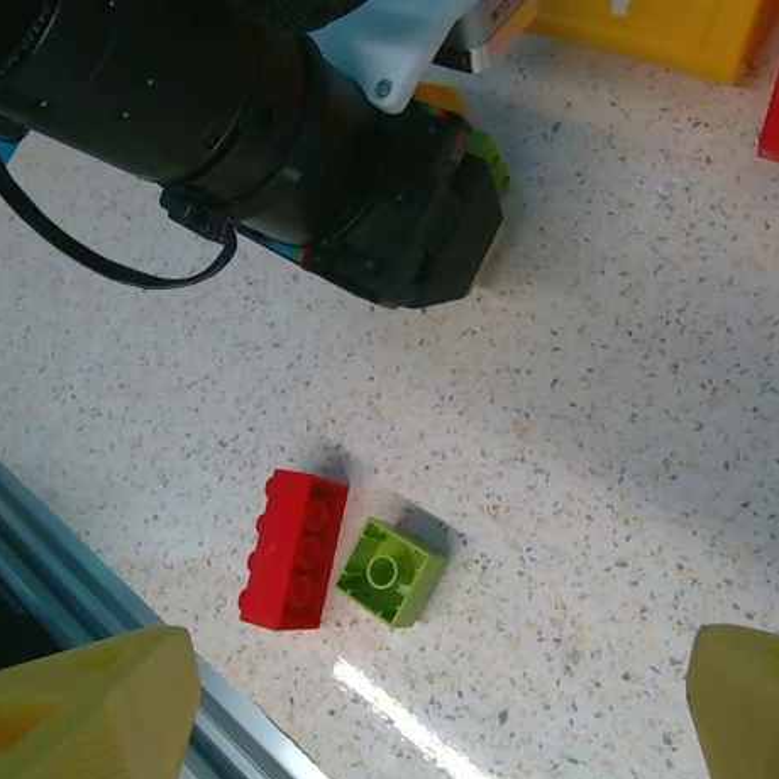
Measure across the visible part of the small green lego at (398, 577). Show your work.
Real span: about 3.6 cm
Edge pixels: (350, 553), (431, 594)
Apparent span = sqrt((431 - 350)^2 + (594 - 553)^2) = 91 px
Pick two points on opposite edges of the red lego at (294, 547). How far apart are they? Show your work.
Real span: about 6.3 cm
Edge pixels: (276, 631), (311, 474)
Apparent span = sqrt((311 - 276)^2 + (631 - 474)^2) = 161 px
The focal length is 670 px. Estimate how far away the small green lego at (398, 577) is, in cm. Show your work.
Distance = focal length * real span / apparent span = 670 * 3.6 / 91 = 26.5 cm
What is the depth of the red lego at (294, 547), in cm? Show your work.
Distance = focal length * real span / apparent span = 670 * 6.3 / 161 = 26.2 cm
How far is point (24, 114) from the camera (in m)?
0.139
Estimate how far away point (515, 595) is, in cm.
25.8
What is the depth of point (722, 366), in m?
0.251
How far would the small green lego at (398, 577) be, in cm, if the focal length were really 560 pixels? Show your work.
Distance = focal length * real span / apparent span = 560 * 3.6 / 91 = 22.2 cm
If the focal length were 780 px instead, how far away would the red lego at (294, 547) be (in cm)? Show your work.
Distance = focal length * real span / apparent span = 780 * 6.3 / 161 = 30.5 cm
